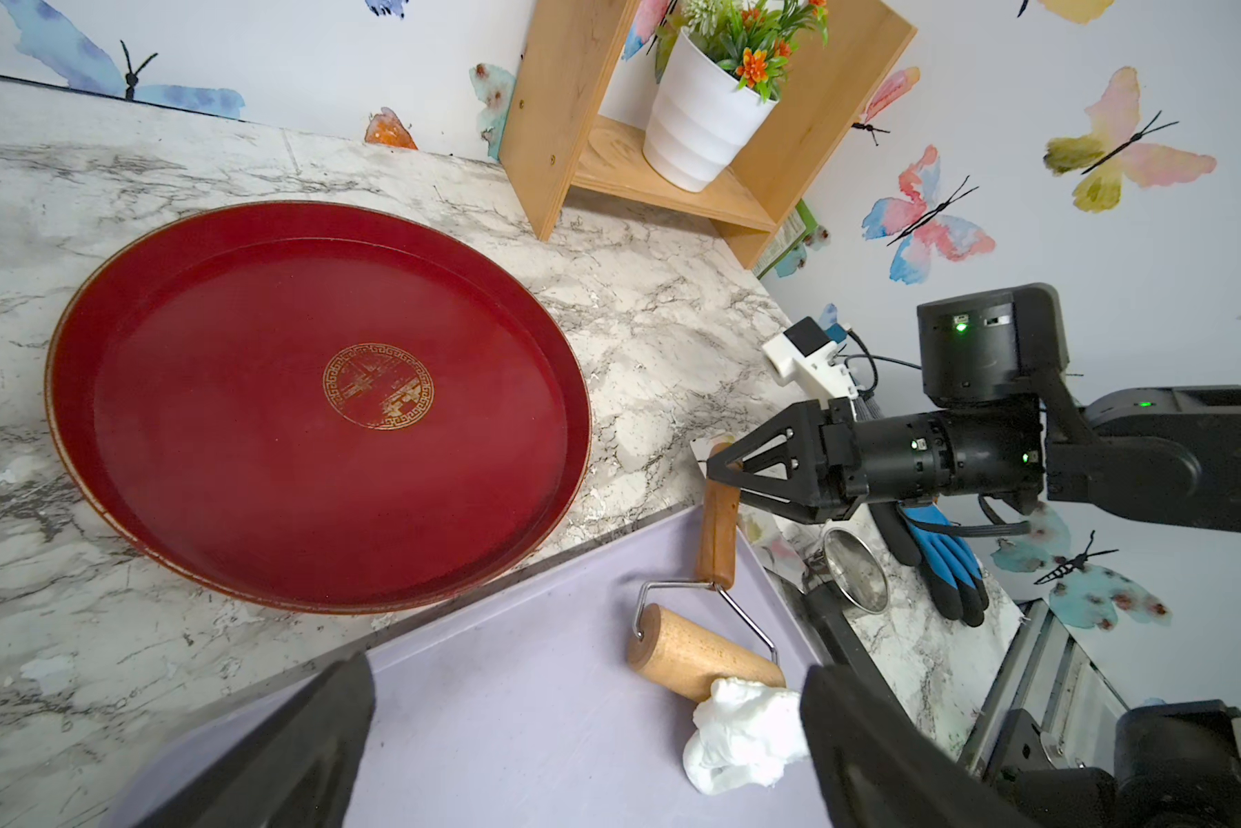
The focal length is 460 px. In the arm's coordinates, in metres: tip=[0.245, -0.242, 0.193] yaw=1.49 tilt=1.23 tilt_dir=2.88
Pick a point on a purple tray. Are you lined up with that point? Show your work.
Purple tray: at (521, 731)
Spot straight below the gripper: (420, 780)
Error right in the picture ≈ 0.048 m
Error up in the picture ≈ 0.022 m
Picture right, in the arm's axes = (cos(yaw), sin(yaw)) = (cos(1.49), sin(1.49)) = (0.081, 0.997)
Picture up, in the arm's axes = (-sin(yaw), cos(yaw)) = (-0.997, 0.081)
Move = error right · picture right + error up · picture up = 0.048 · (0.081, 0.997) + 0.022 · (-0.997, 0.081) = (-0.018, 0.050) m
New position = tip + move = (0.245, -0.242) + (-0.018, 0.050) = (0.227, -0.192) m
Length of the move = √((-0.018)² + 0.050²) = 0.053 m
Lined up (within 0.02 m)? 0.053 ≥ 0.02, so no
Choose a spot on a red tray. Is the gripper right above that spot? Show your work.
Red tray: at (319, 398)
Spot straight below the gripper: (420, 780)
Error right in the picture ≈ -0.105 m
Error up in the picture ≈ 0.182 m
Picture right, in the arm's axes = (cos(yaw), sin(yaw)) = (cos(1.49), sin(1.49)) = (0.081, 0.997)
Picture up, in the arm's axes = (-sin(yaw), cos(yaw)) = (-0.997, 0.081)
Move = error right · picture right + error up · picture up = -0.105 · (0.081, 0.997) + 0.182 · (-0.997, 0.081) = (-0.190, -0.090) m
New position = tip + move = (0.245, -0.242) + (-0.190, -0.090) = (0.055, -0.332) m
Length of the move = √((-0.190)² + (-0.090)²) = 0.210 m
Lined up (within 0.02 m)? 0.210 ≥ 0.02, so no
